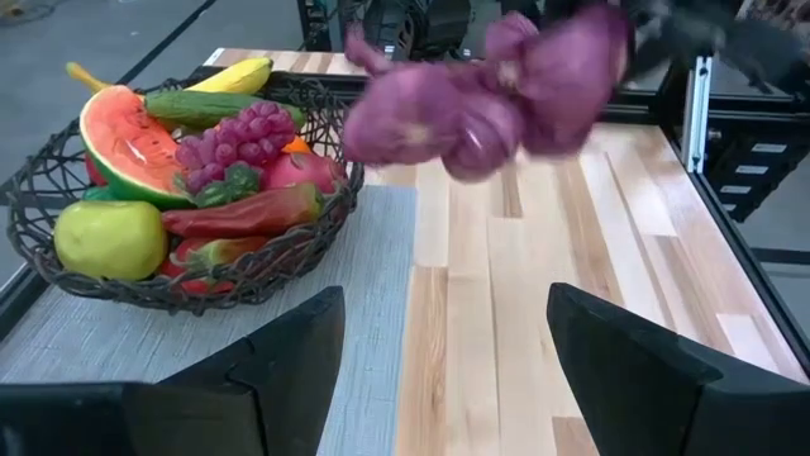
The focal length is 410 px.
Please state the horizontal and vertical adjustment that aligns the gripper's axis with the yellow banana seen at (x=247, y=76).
19.3cm left; 6.3cm up
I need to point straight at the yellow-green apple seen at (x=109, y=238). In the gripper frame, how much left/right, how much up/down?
23.7cm left; 5.4cm down
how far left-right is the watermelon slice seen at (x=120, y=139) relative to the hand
26.2cm left
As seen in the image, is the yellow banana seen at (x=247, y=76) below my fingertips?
no
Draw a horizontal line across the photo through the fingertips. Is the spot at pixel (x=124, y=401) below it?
yes
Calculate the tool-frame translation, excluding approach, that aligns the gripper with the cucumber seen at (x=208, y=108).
20.9cm left; 3.3cm up
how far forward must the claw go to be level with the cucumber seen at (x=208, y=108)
32.1cm
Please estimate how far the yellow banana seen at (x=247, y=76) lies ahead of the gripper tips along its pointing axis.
39.3cm
